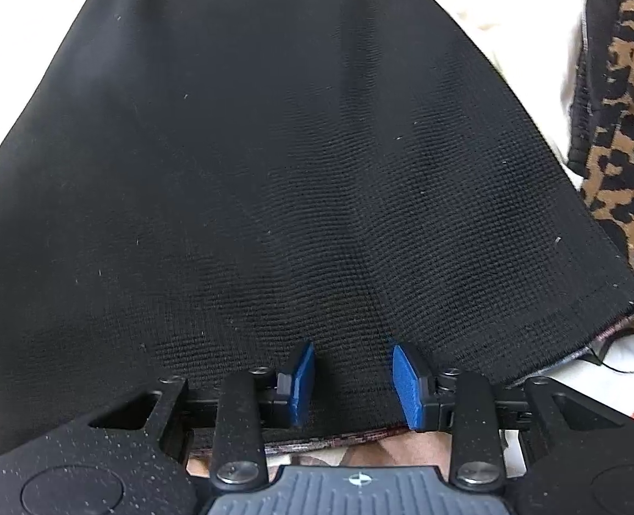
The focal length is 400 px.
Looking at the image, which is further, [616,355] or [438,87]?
[438,87]

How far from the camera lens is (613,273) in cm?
12.5

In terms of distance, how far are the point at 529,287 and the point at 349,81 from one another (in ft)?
0.48

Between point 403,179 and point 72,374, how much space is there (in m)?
0.17

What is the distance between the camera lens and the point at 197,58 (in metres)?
0.24

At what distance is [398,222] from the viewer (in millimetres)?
174

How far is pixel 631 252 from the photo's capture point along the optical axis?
15.2 cm

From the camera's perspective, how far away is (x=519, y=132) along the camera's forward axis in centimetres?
17.4

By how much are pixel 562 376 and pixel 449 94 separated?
0.15 meters

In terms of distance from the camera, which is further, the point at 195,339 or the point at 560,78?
the point at 560,78

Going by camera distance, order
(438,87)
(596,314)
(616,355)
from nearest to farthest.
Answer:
(596,314) < (616,355) < (438,87)

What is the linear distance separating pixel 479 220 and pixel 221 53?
0.640ft

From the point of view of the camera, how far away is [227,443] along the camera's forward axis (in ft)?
0.21

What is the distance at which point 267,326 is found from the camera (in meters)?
0.16

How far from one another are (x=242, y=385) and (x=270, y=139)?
0.15 meters

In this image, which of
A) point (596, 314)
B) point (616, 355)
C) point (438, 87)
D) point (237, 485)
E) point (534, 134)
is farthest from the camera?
point (438, 87)

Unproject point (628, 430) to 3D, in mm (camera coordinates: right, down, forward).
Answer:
(58, 33, 55)

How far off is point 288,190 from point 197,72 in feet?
0.38

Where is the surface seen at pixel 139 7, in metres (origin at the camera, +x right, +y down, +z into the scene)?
(-0.154, -0.205, 0.270)

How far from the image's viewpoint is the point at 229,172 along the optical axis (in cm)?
20.3

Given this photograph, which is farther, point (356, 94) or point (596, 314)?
point (356, 94)

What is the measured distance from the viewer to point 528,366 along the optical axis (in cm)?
12.1

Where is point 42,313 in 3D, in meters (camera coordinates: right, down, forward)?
(-0.147, 0.029, 0.180)
